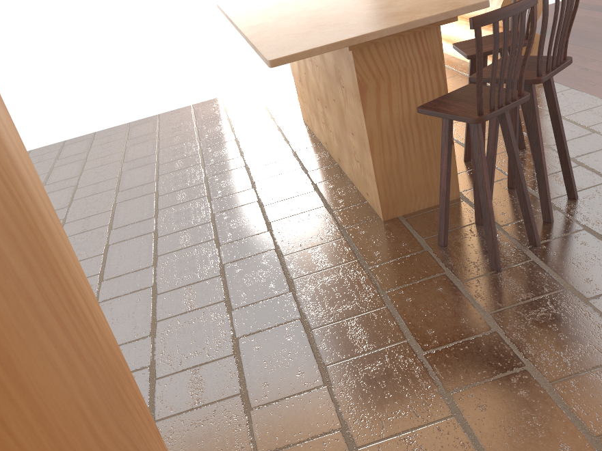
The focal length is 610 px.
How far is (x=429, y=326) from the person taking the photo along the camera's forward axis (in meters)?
2.92

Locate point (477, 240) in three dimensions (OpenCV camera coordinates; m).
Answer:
(1.01, 0.08, 3.49)

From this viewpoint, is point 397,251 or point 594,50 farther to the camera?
point 594,50

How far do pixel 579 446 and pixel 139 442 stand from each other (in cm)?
189

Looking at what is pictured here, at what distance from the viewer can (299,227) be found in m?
4.12

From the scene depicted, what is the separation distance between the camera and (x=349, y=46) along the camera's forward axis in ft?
10.1

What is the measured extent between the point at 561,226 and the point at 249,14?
2749 millimetres

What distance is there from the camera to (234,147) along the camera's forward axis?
5.89m

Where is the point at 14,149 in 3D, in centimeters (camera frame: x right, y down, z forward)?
(-32, -9, 68)

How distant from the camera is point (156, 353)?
10.6 feet

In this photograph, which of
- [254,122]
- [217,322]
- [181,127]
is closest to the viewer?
[217,322]

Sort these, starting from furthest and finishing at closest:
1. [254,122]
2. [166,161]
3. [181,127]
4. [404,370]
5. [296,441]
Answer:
[181,127] → [254,122] → [166,161] → [404,370] → [296,441]

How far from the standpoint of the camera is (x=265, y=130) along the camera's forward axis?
616cm

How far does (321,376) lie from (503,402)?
800 millimetres

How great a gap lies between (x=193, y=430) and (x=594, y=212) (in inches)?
98.1

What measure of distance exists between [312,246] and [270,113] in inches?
123

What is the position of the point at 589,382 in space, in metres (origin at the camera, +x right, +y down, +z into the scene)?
(1.14, 0.62, 2.41)

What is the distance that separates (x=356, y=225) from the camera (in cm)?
397

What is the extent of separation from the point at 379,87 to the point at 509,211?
43.1 inches

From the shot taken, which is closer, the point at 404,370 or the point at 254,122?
the point at 404,370

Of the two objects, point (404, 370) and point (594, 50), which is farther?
point (594, 50)

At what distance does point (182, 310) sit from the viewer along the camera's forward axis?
3540mm

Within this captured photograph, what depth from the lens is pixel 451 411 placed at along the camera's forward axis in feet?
8.00
